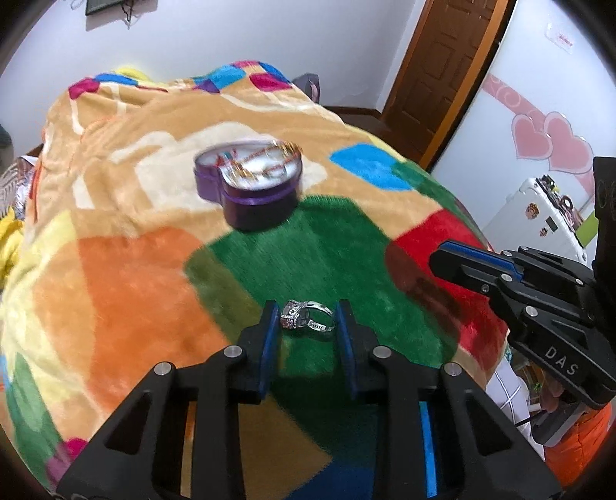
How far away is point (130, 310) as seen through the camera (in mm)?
92

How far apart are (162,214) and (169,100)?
0.225m

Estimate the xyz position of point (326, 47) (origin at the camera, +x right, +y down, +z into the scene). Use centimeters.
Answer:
(12.3, -139.5, 120.1)

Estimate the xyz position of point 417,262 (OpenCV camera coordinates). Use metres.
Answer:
(0.089, 0.012, 0.181)

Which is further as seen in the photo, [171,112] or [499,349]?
[171,112]

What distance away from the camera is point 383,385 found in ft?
0.216

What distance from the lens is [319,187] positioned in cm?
21.7

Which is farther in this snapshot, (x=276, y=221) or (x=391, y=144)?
(x=391, y=144)

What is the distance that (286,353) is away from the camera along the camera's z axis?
0.402 feet

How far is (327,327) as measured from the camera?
0.415 ft

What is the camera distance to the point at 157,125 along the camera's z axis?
0.230 metres

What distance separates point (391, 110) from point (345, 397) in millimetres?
2265

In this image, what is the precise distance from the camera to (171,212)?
168 mm

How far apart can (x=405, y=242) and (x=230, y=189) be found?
14.6 cm

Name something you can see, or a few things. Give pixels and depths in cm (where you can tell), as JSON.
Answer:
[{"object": "blanket", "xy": [127, 277], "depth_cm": 10.5}, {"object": "silver ring", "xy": [307, 320]}, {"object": "purple heart-shaped box", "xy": [250, 189], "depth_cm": 15.2}]

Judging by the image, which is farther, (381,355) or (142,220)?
(142,220)

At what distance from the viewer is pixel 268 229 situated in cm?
17.8

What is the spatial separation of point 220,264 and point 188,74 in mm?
1434
